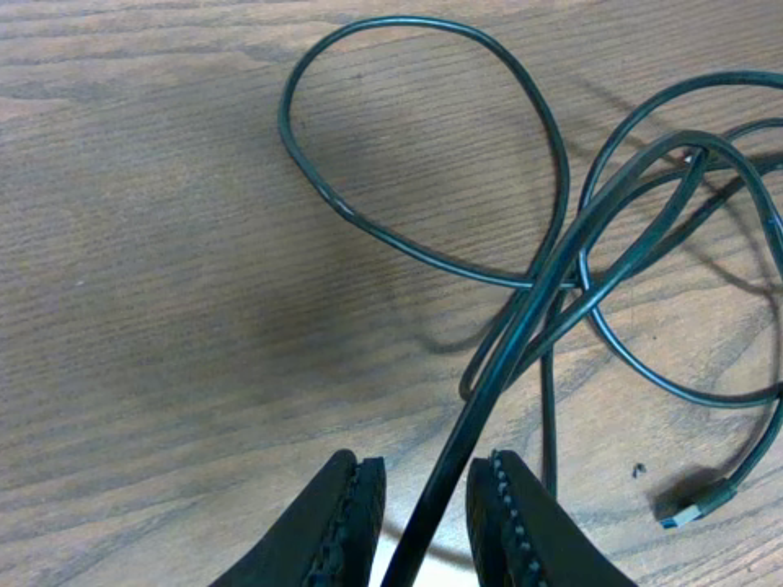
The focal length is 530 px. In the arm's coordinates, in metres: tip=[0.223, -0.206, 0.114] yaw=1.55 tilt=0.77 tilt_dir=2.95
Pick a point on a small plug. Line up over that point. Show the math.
Small plug: pixel (715, 494)
Spot straight below the gripper: (374, 469)
Gap right in the image ≈ 0.146 m
Gap up in the image ≈ -0.009 m
Image right, in the arm's axes = (cos(yaw), sin(yaw)) = (cos(1.55), sin(1.55)) = (0.021, 1.000)
Image up, in the arm's axes = (-sin(yaw), cos(yaw)) = (-1.000, 0.021)
Move = gap right × image right + gap up × image up = 0.146 × (0.021, 1.000) + (-0.009) × (-1.000, 0.021) = (0.012, 0.146) m
Target = tip + move = (0.223, -0.206) + (0.012, 0.146) = (0.235, -0.060) m
Distance to move = √(0.012² + 0.146²) = 0.146 m
Lined up to begin with (within 0.02 m)? 0.146 ≥ 0.02, so no
